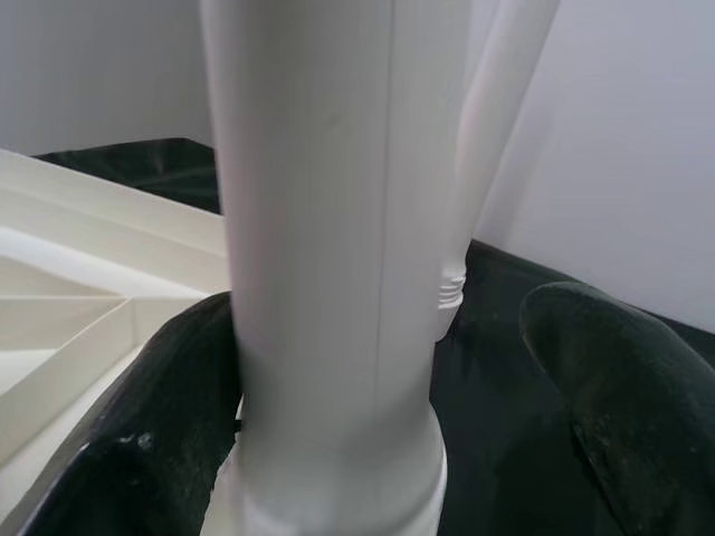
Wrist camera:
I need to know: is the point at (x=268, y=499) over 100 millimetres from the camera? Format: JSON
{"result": false}
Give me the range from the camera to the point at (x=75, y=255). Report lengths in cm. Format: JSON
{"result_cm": 27.3}
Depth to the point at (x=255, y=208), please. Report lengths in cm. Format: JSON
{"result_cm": 6.5}
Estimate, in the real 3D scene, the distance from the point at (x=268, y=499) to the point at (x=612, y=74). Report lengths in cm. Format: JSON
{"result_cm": 41.3}
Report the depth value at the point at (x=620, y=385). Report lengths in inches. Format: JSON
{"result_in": 2.7}
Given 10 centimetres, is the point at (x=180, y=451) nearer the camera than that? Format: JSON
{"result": true}
